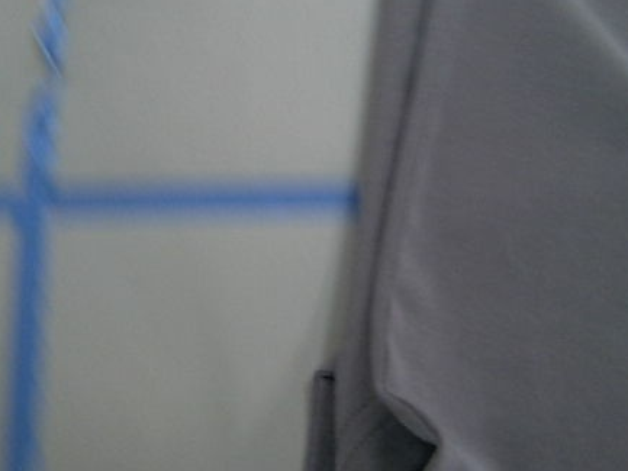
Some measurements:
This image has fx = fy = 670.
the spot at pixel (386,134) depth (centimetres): 24.2
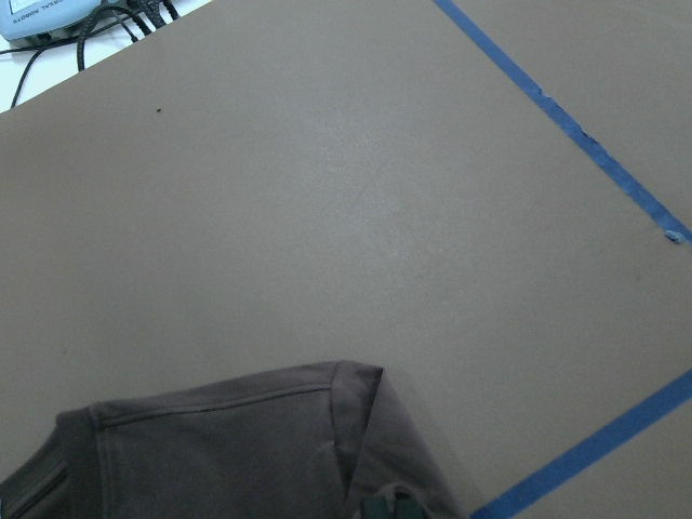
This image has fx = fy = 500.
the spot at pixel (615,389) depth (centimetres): 23.9
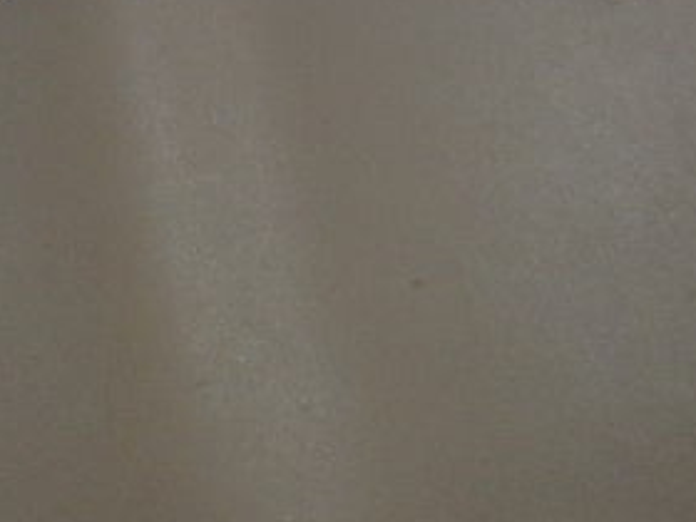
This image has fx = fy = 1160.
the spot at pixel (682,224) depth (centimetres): 31.1
